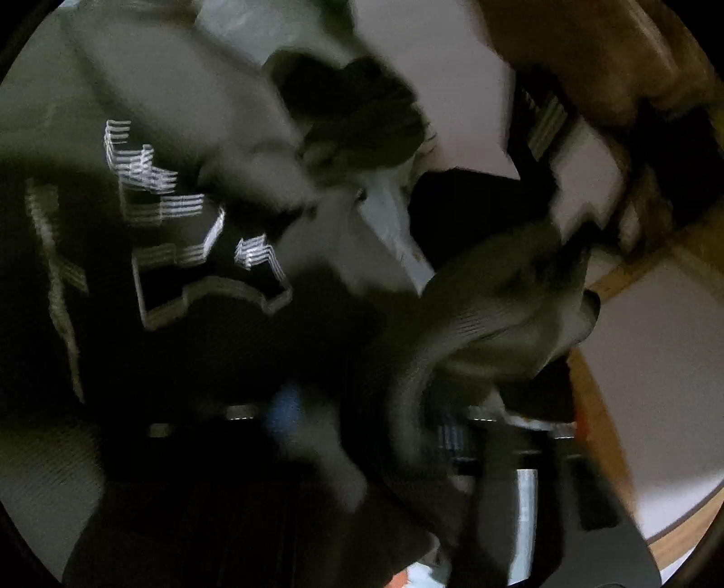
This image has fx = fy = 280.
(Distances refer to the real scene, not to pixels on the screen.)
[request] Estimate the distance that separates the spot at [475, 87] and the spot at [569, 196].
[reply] 57.0 cm.
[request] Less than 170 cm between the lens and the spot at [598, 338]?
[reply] Yes.
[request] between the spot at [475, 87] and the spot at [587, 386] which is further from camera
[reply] The spot at [475, 87].
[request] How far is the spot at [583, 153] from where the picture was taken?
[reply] 74.4 cm.
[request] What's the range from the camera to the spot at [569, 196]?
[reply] 84.2 cm.
